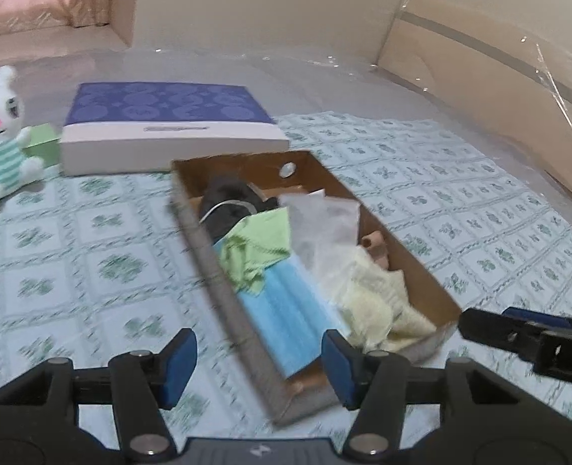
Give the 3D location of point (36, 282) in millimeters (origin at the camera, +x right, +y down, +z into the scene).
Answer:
(-260, 51, 327)

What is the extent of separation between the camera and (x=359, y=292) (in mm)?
357

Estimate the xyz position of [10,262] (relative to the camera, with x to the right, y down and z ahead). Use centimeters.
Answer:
(-30.5, 3.1, 33.4)

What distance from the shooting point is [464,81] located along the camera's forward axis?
1.405 meters

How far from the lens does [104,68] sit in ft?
2.788

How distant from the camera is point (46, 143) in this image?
0.470 meters

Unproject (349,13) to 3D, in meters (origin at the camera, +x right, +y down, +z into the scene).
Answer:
(0.309, -1.010, 1.501)

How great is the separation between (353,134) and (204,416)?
0.691 meters

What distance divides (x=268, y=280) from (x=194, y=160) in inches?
7.93

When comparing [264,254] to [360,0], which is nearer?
[264,254]

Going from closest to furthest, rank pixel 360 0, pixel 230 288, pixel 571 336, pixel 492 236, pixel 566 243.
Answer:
pixel 571 336 → pixel 230 288 → pixel 492 236 → pixel 566 243 → pixel 360 0

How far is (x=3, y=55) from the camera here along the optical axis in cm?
96.4

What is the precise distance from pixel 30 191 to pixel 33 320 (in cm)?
23.6

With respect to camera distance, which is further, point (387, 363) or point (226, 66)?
point (226, 66)

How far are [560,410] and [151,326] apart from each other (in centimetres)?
50.6

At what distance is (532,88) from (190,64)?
1.263 m

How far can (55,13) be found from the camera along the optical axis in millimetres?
1393

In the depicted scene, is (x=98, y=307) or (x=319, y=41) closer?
(x=98, y=307)

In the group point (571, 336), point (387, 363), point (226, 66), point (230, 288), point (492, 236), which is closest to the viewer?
point (387, 363)

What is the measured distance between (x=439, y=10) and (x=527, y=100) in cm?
61.9

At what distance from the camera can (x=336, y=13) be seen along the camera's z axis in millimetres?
1469

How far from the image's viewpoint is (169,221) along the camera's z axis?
45.7 centimetres

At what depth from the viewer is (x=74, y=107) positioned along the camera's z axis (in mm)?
532
